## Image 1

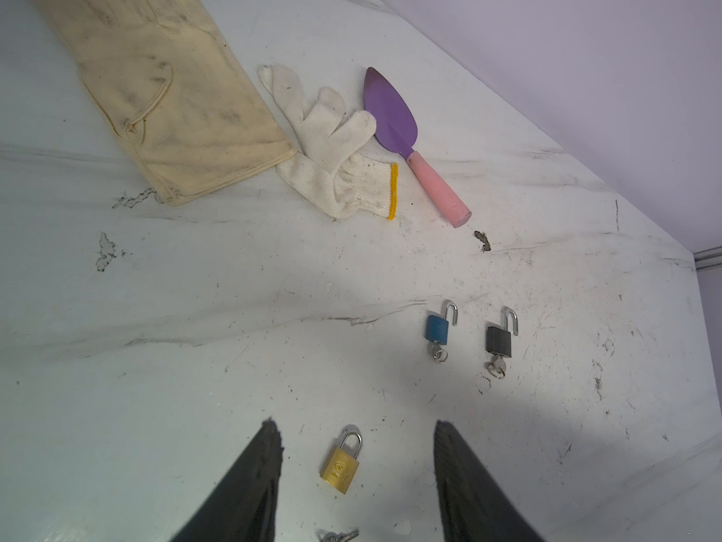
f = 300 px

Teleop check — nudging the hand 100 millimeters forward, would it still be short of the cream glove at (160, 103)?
Yes.
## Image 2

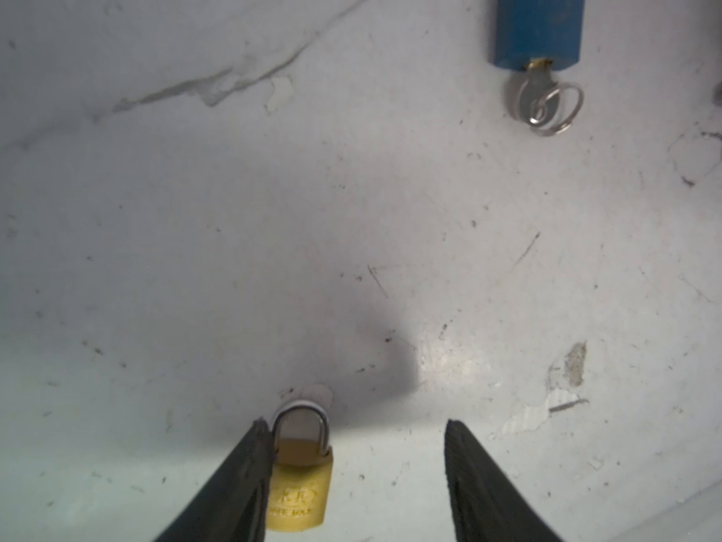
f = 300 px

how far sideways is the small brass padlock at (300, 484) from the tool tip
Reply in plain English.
To be in line with the small brass padlock at (300, 484), the fingertips should slide 19 millimeters to the left.
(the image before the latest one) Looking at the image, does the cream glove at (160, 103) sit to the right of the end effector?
No.
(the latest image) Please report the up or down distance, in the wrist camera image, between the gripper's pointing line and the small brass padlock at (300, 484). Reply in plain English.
Looking through the wrist camera, the vertical separation between the gripper's forward line and the small brass padlock at (300, 484) is 16 millimeters down.
